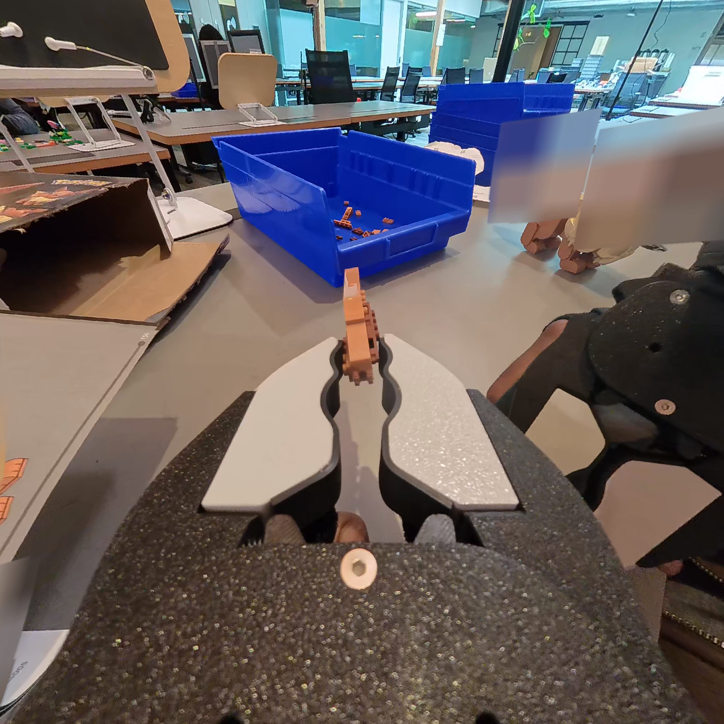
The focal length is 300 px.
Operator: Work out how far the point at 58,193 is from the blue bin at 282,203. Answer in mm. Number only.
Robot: 214
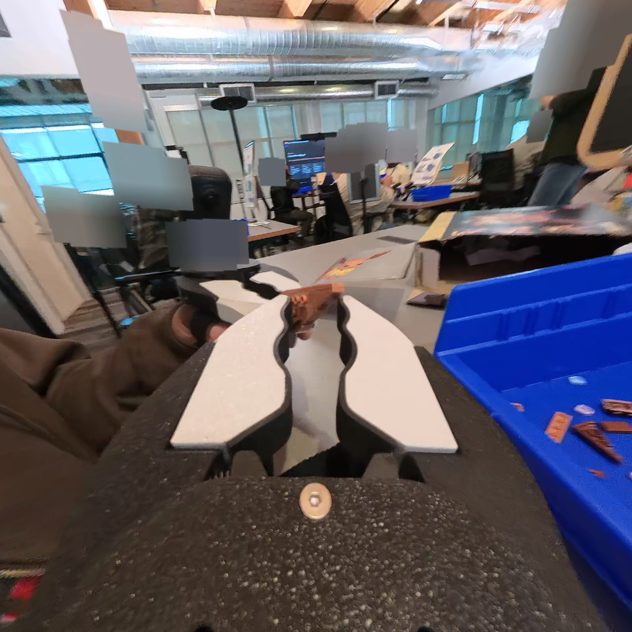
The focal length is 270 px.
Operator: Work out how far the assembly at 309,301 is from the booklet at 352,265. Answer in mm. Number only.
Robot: 255
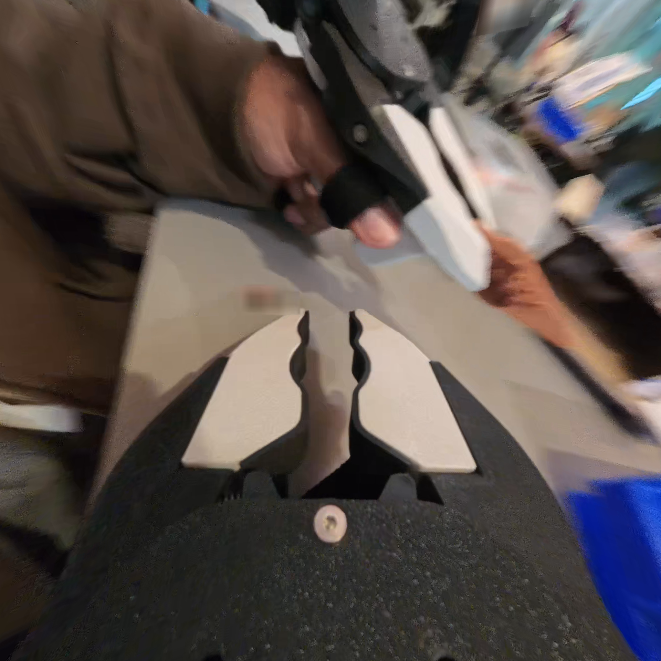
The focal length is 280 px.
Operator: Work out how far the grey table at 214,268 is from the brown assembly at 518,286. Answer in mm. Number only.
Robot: 171
